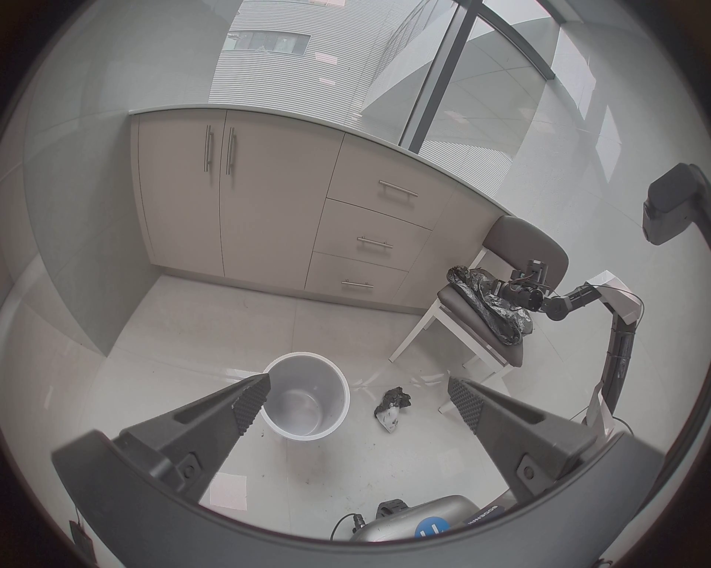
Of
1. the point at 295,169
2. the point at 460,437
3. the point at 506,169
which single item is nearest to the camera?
the point at 295,169

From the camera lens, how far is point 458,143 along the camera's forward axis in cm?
91.7

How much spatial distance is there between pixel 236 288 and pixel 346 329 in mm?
600

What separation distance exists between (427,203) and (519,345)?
602 millimetres

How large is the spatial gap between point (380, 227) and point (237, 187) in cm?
53.0

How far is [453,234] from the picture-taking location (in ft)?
2.509

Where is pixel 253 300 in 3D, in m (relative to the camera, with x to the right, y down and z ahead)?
(-0.502, 0.077, 0.867)

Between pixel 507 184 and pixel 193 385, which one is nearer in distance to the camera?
pixel 193 385

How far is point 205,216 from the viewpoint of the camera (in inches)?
22.56

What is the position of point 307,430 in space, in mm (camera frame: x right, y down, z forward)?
(-160, 487, 533)

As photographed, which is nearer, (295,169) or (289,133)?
(289,133)

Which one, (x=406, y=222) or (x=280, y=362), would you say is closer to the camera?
(x=280, y=362)

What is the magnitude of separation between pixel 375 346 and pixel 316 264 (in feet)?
1.593

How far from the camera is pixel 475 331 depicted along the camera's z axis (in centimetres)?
54.1

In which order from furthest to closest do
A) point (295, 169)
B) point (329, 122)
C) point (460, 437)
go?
point (460, 437) → point (295, 169) → point (329, 122)

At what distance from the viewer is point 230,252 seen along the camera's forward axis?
2.265 feet

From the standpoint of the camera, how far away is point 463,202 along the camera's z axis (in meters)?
0.664

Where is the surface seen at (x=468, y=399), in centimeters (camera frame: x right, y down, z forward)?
(5.3, 5.4, 7.4)

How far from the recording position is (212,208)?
560mm

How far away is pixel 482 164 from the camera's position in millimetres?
1010

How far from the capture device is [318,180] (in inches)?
22.42

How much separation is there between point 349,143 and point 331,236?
33.5 centimetres

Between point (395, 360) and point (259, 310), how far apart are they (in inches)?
27.16
